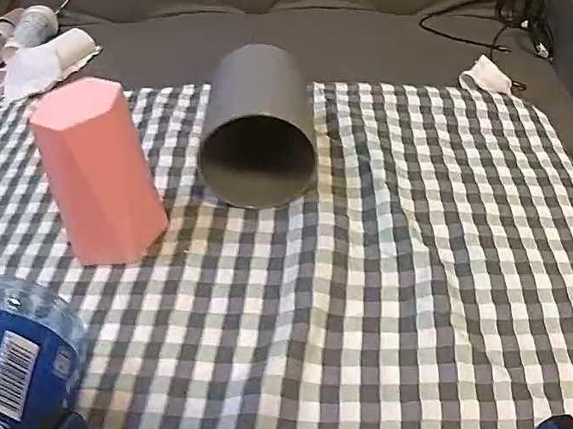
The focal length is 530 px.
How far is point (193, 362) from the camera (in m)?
0.254
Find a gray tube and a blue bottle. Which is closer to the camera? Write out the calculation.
Gray tube: at (258, 159), depth ≈ 34.7 cm
Blue bottle: at (9, 353), depth ≈ 18.4 cm
Comparison: 18.4 < 34.7
Closer: blue bottle
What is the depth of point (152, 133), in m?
0.379
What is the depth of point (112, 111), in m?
0.245
